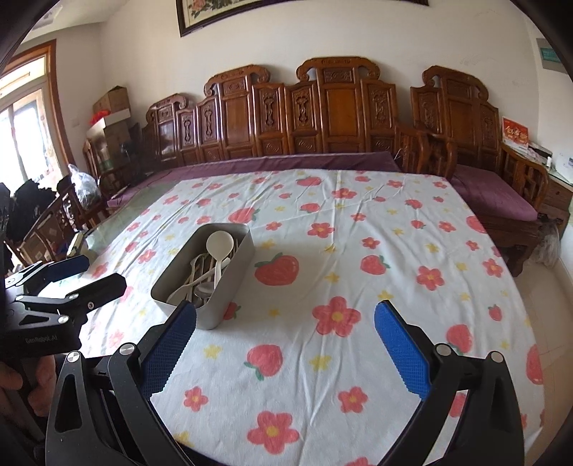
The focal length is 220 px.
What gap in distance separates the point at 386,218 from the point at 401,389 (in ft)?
1.22

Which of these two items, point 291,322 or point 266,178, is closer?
point 291,322

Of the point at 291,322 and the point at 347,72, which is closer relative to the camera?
the point at 291,322

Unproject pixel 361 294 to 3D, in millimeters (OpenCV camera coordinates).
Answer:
(119, 81, 323)

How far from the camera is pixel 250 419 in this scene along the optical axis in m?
0.20

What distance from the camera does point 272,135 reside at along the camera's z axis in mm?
1329

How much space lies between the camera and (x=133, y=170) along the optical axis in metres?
1.56

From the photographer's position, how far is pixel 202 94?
52.67 inches

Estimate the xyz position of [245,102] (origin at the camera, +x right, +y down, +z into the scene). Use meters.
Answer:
(-0.274, -0.951, 1.278)

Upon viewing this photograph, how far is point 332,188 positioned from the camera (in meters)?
0.62

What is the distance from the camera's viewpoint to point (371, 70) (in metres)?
0.95

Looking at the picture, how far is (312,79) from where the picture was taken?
111.0 centimetres

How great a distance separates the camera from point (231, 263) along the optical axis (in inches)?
13.48

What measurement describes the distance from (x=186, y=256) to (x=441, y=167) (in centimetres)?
101.5

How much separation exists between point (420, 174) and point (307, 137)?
78.2 centimetres

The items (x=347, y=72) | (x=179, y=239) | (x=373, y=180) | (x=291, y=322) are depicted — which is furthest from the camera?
(x=347, y=72)

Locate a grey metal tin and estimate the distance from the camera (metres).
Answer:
(222,303), 0.317 metres

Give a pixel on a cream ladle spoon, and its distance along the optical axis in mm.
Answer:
[218,245], 422 mm

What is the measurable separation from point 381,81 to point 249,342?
1.45 metres
